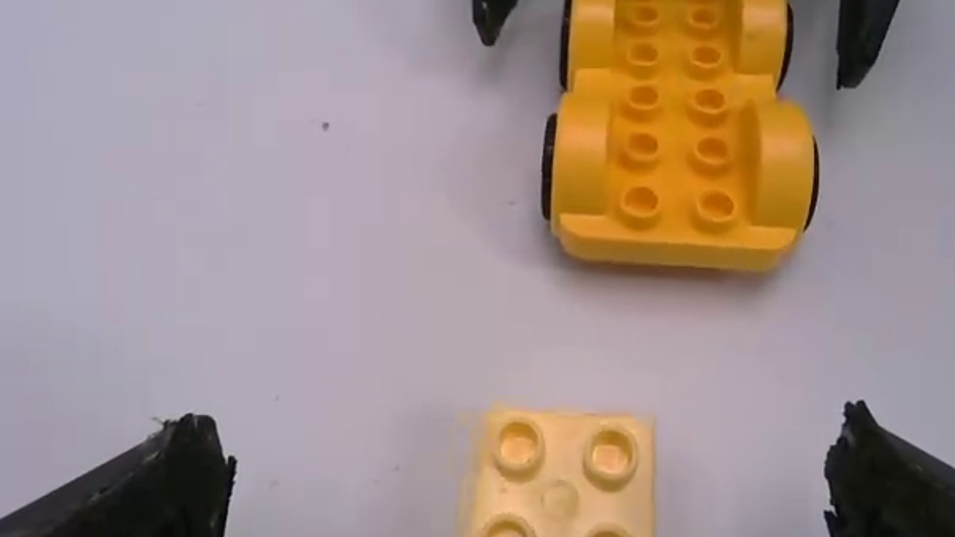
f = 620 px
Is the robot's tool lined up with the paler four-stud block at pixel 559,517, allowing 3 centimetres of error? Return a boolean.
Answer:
True
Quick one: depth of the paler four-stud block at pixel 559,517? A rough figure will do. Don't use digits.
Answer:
Ten centimetres
